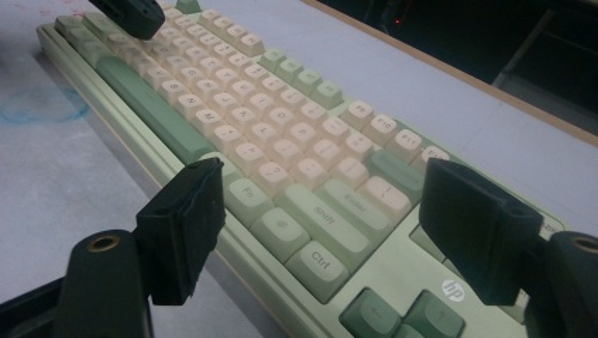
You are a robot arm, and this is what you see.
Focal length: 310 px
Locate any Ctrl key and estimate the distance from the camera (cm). (319,259), 13cm
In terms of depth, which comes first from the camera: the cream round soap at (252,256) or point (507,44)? not in the image
